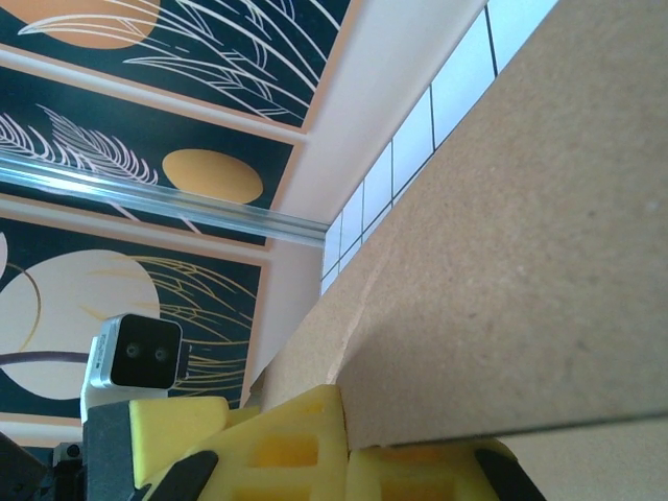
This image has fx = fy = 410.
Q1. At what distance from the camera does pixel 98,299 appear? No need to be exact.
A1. 710 millimeters

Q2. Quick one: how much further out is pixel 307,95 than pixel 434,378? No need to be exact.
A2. 501 millimeters

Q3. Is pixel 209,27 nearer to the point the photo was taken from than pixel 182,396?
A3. Yes

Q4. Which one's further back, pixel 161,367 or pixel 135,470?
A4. Pixel 161,367

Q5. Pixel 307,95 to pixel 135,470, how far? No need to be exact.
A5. 500 millimeters

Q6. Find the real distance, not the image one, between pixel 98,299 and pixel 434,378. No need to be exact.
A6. 782 millimeters

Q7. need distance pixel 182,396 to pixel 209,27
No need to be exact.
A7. 557 millimeters

